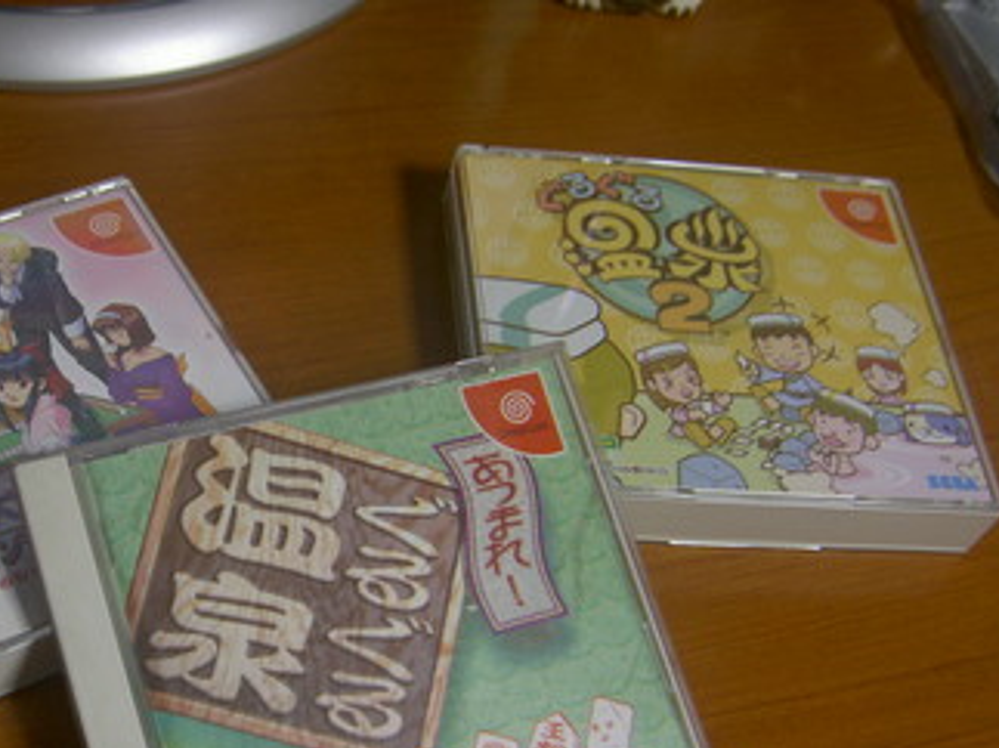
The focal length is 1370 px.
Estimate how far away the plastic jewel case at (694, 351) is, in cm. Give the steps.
Edges: (464, 347), (954, 351)
Actual span ≈ 14.5 cm
Span in the image = √((954 − 464)² + (351 − 347)²) = 490 px
Distance = focal length × actual span ÷ span in the image = 1370 × 14.5 ÷ 490 = 40.5 cm
